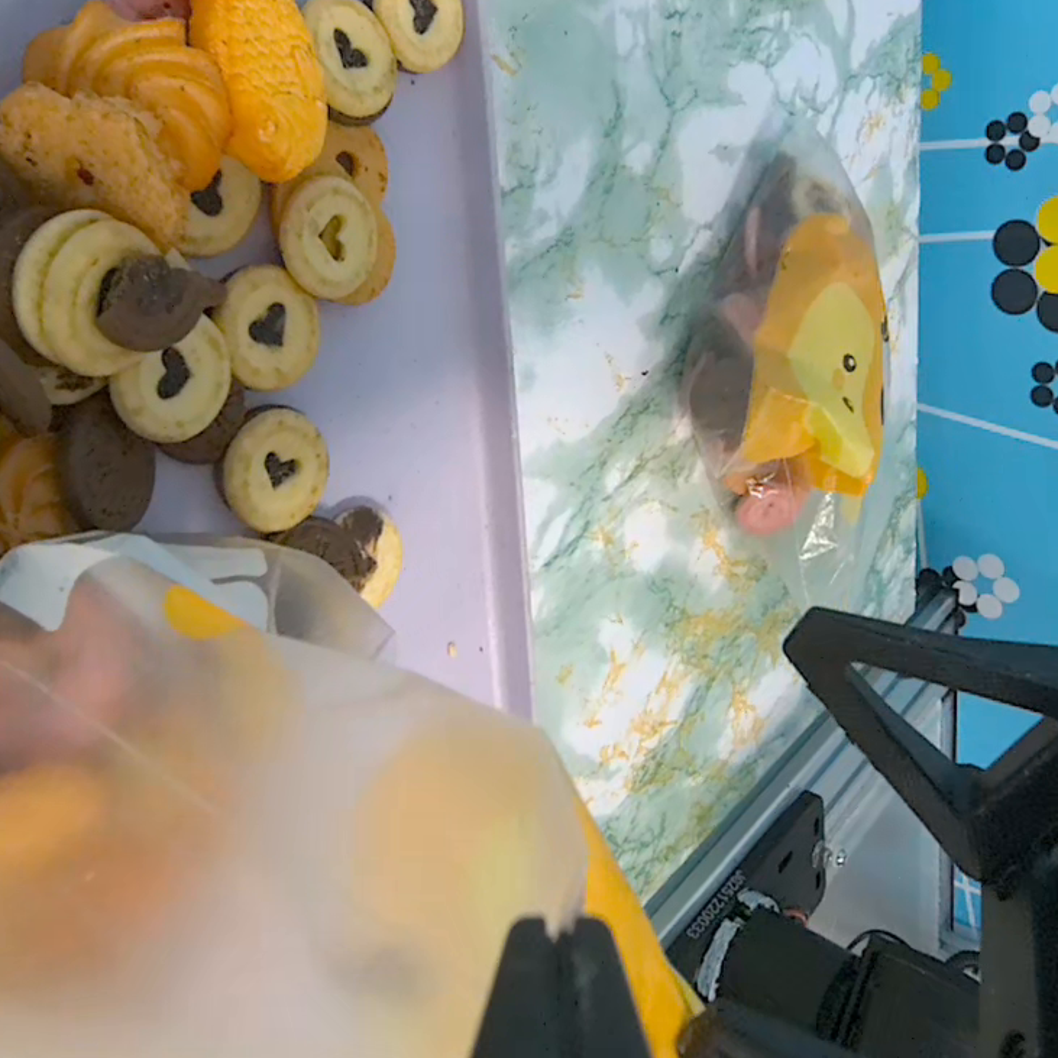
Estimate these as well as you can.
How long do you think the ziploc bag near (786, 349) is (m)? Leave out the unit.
0.202

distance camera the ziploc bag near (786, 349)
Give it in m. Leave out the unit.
0.403

